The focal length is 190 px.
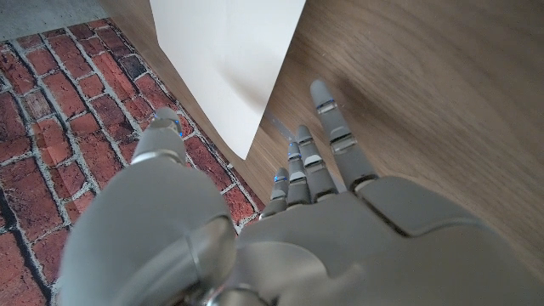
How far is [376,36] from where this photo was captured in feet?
0.51

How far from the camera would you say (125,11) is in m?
0.57

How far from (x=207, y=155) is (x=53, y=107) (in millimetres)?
465

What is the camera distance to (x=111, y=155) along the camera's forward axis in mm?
490

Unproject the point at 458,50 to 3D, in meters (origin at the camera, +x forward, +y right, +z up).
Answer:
(0.127, 0.128, 0.066)

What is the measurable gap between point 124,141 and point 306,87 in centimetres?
53.3

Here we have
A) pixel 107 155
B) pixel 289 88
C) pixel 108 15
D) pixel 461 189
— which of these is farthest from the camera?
pixel 108 15

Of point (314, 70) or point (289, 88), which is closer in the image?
point (314, 70)

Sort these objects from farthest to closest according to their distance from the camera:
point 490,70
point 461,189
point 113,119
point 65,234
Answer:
point 113,119 → point 65,234 → point 461,189 → point 490,70

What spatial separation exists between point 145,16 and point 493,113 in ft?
2.11

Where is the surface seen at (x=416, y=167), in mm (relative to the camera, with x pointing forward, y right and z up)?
(182, 143, -9)

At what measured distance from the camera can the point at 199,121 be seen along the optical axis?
22.07 inches

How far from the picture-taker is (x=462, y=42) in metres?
0.12

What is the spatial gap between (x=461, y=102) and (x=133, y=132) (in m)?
0.67

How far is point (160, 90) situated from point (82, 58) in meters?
0.27

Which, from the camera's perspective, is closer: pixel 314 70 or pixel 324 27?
pixel 324 27

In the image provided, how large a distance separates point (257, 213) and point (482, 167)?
16.35 inches

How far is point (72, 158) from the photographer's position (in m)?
0.47

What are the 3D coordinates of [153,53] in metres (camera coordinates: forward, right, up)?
(0.564, -0.341, 0.286)

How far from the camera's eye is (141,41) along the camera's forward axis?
0.59 metres

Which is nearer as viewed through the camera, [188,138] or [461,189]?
[461,189]

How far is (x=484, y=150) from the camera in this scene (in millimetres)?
142

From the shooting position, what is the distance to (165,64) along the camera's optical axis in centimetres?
53.7
